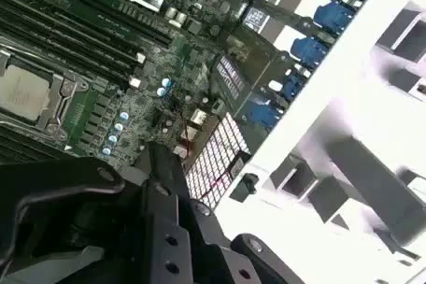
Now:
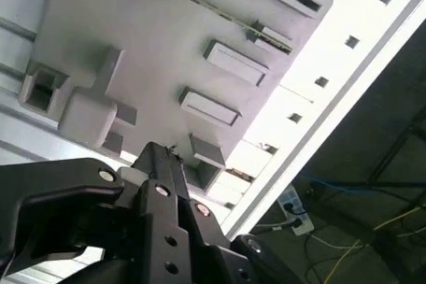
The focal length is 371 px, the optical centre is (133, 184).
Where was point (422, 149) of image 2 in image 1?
out of view
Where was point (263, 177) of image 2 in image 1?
out of view
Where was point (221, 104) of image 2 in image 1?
out of view
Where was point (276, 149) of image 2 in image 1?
out of view
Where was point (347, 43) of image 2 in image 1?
out of view
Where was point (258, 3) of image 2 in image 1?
out of view
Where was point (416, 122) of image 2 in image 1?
out of view
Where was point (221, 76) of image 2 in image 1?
out of view
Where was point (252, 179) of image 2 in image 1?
out of view
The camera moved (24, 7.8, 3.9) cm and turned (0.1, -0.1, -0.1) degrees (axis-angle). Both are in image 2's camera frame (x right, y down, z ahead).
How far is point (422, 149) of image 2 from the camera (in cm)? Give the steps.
In image 1: out of view, so can't triangulate
Depth by eye ≈ 121.4 cm
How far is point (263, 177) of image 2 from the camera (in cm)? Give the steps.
In image 1: out of view, so can't triangulate
Depth by eye ≈ 40.2 cm
